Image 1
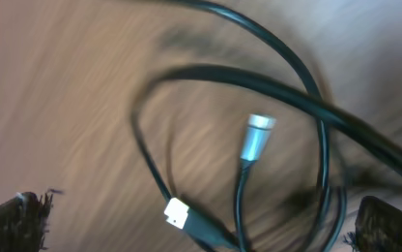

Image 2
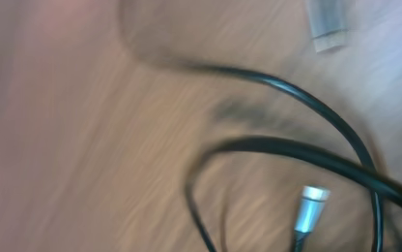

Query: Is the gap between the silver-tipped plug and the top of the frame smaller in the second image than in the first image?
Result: no
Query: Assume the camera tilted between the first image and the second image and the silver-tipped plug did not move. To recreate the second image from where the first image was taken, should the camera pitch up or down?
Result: up
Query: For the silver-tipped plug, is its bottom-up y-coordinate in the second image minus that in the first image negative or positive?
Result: negative
